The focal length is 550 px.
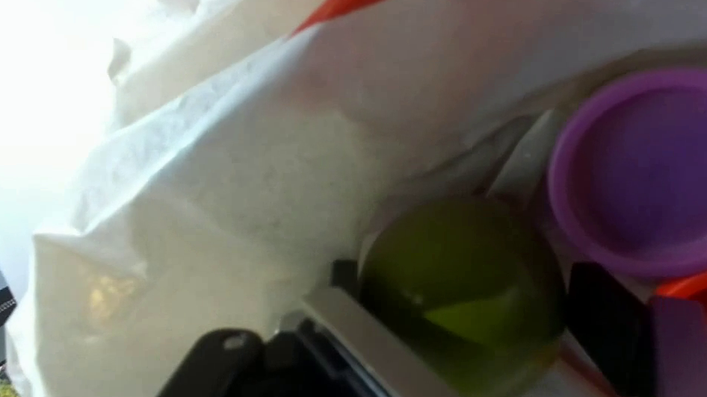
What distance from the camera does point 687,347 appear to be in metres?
0.103

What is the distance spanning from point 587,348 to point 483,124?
2.84 inches

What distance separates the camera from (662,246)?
136 mm

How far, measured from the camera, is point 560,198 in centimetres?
13.9

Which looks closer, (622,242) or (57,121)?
(622,242)

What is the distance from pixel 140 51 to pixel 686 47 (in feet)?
0.487

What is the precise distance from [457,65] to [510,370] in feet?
0.262

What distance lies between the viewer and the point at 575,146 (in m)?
0.137

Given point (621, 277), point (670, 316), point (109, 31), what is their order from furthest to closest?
point (109, 31) → point (621, 277) → point (670, 316)

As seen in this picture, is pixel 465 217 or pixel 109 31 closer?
pixel 465 217

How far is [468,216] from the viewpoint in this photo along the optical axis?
14.8 cm

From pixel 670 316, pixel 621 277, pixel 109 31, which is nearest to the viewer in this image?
pixel 670 316

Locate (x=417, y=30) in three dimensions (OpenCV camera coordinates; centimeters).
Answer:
(1.5, -3.8, 12.6)

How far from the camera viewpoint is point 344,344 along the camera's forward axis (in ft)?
0.350

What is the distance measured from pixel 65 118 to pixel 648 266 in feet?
0.741

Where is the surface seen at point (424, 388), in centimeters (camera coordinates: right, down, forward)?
(1.2, 3.1, 8.8)

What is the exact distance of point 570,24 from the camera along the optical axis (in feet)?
0.446

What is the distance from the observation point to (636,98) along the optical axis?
13.0cm

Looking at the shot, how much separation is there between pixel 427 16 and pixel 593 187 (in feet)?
0.203

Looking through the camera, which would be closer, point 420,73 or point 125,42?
point 420,73

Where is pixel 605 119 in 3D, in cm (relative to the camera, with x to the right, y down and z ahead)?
(6.2, -2.0, 13.5)

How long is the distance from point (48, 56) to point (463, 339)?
20.1 cm

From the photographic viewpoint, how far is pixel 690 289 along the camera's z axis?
13.3 cm
